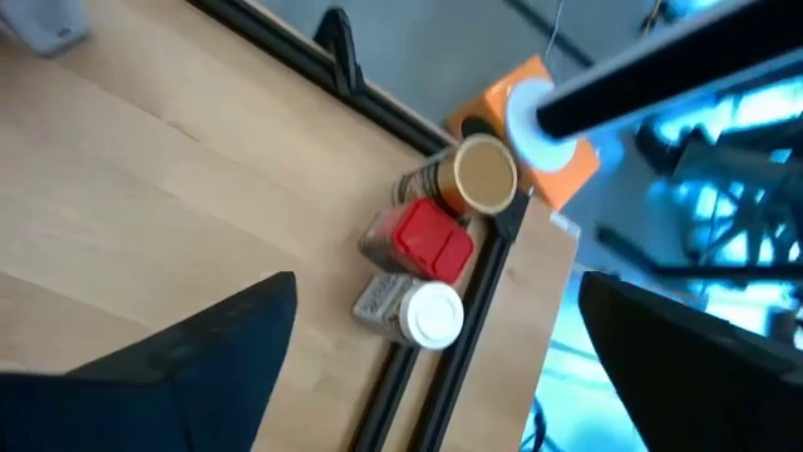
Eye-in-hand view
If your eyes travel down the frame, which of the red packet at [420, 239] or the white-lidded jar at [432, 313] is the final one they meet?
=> The white-lidded jar.
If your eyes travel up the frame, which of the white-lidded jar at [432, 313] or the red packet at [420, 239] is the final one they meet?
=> The red packet.
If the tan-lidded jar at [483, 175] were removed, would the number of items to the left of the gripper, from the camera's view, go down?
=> No.
